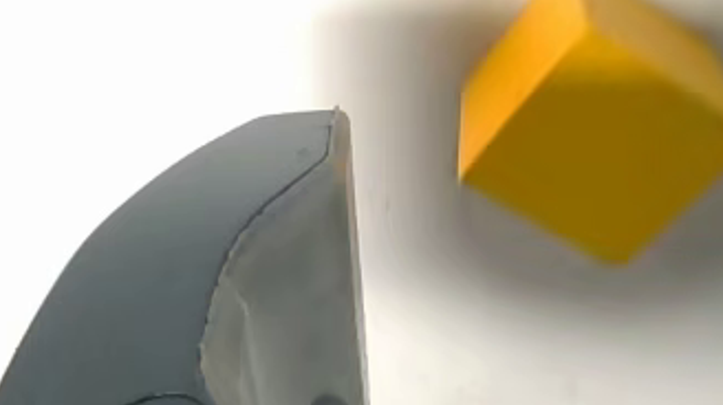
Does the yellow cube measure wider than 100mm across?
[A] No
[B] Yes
[A]
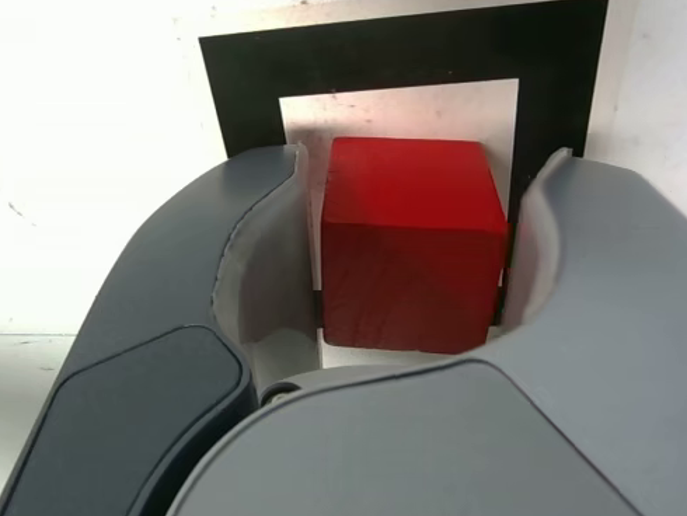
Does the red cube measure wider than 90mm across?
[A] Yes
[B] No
[B]
